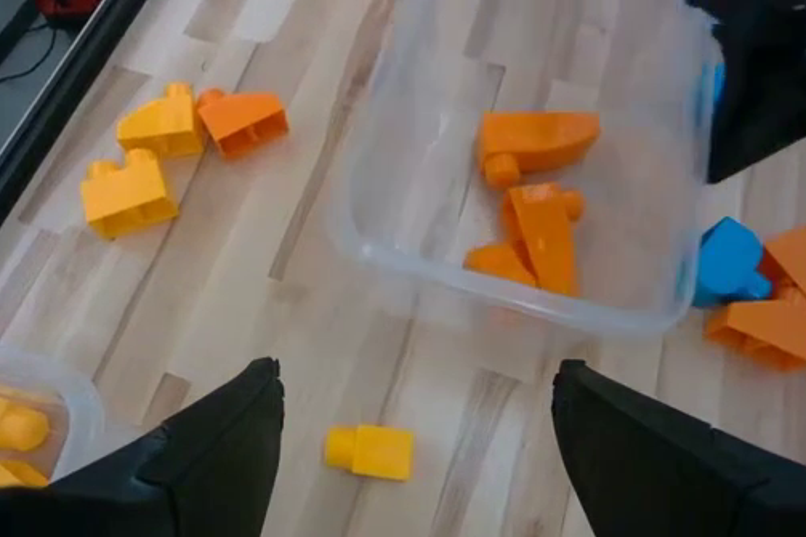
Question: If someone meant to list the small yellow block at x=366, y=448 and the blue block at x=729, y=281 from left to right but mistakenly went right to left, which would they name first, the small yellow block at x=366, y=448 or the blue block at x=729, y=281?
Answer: the blue block

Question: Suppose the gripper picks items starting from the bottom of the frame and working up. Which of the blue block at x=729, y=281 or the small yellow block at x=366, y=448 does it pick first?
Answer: the small yellow block

